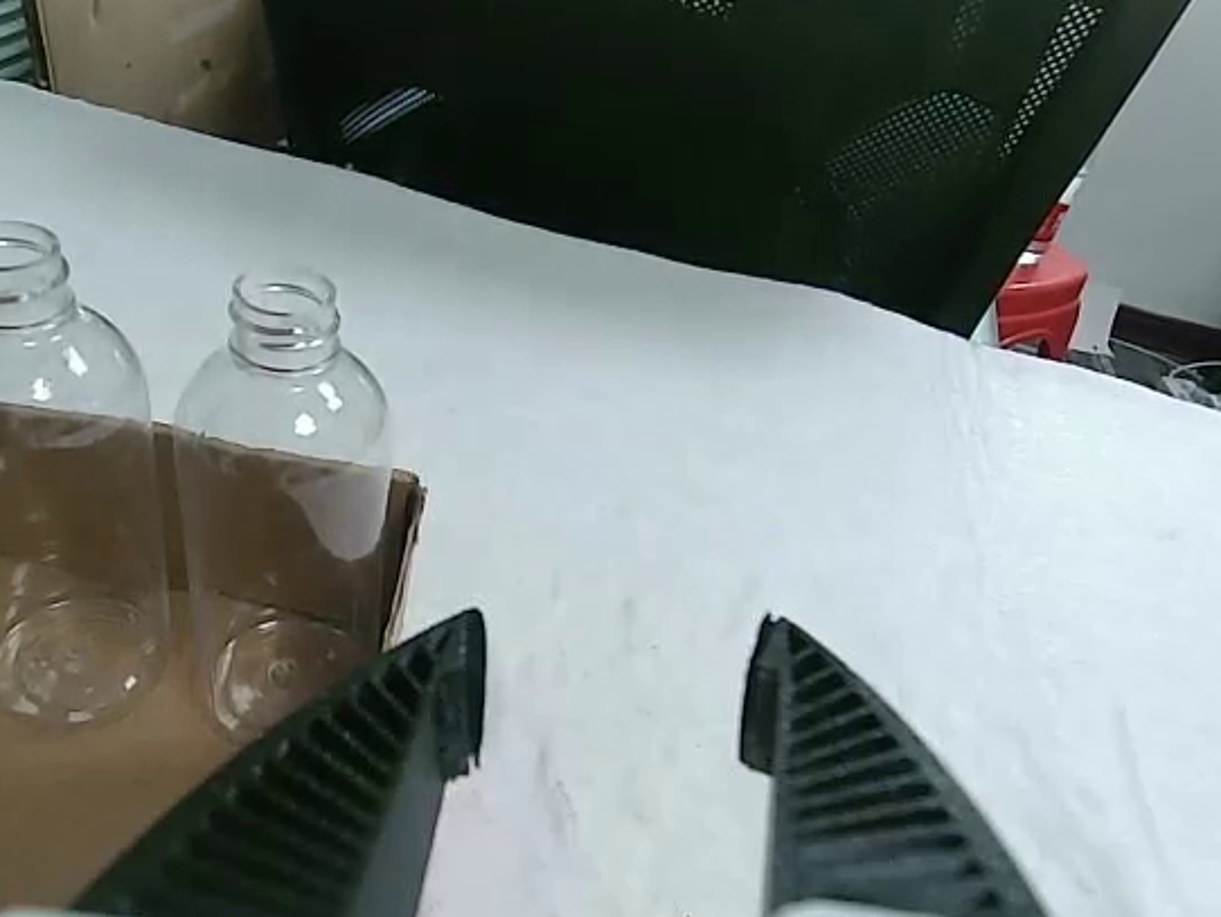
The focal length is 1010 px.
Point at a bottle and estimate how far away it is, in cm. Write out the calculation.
Pixel: (278, 499)
Opposite edges: (181, 508), (385, 498)
Size in pixels = sqrt((385 - 181)^2 + (508 - 498)^2) = 204 px
Physical size ≈ 4.2 cm
Depth = focal length * physical size / size in pixels = 1010 * 4.2 / 204 = 20.8 cm
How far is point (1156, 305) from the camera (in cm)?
188.4
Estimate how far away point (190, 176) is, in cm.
44.0
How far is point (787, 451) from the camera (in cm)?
35.6
